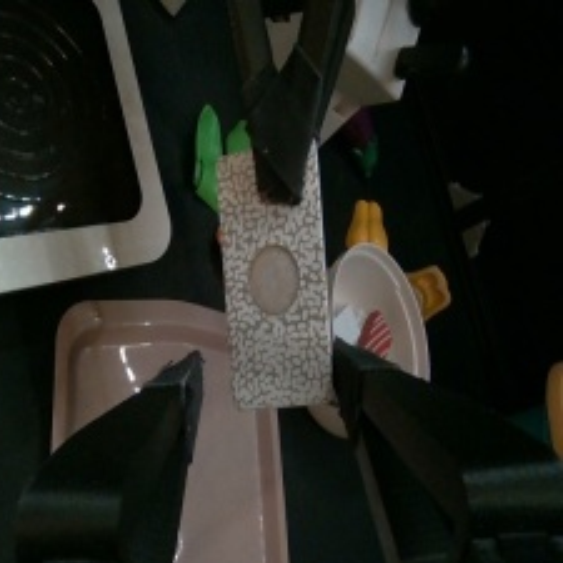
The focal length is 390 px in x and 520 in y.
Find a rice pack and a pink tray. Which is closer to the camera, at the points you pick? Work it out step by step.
Rice pack: pixel (273, 281), depth ≈ 13.2 cm
Pink tray: pixel (226, 501), depth ≈ 26.7 cm
Depths: 13.2 < 26.7
Answer: rice pack
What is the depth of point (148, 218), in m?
0.242
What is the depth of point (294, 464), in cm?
30.7
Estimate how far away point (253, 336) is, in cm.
13.5
